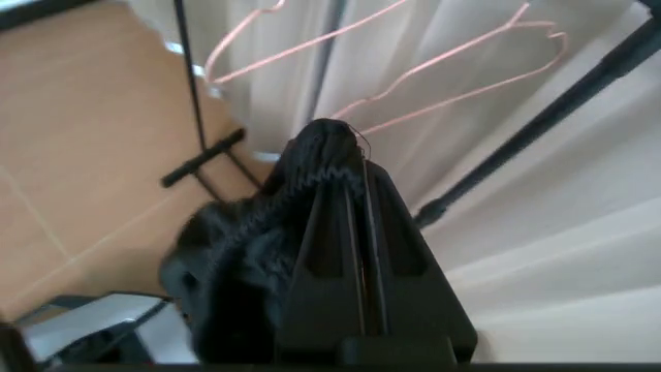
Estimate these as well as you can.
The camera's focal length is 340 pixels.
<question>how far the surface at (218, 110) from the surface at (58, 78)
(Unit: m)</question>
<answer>0.685 meters</answer>
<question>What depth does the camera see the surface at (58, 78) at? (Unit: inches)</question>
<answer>56.9 inches</answer>
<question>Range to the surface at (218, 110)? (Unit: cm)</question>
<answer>155.0 centimeters</answer>
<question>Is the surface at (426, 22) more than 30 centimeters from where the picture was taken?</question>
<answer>yes</answer>
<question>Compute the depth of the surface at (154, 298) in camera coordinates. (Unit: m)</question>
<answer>0.920 meters</answer>
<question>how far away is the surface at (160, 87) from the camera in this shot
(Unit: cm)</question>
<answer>154.0 centimeters</answer>
